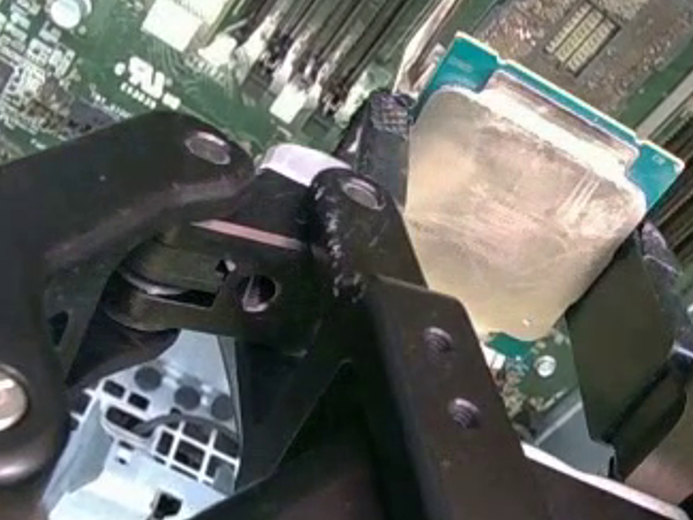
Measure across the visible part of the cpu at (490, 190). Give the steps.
True span ≈ 4.1 cm
Edges: (410, 141), (606, 262)
Span in pixels = sqrt((606 - 410)^2 + (262 - 141)^2) = 230 px
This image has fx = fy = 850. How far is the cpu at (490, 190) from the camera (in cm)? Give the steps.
Distance = focal length * true span / span in pixels = 850 * 4.1 / 230 = 15.2 cm
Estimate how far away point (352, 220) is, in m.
0.11
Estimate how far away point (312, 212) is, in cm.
11.0
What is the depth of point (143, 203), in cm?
9.0
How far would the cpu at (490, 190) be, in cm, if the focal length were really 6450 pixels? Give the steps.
Distance = focal length * true span / span in pixels = 6450 * 4.1 / 230 = 115.0 cm
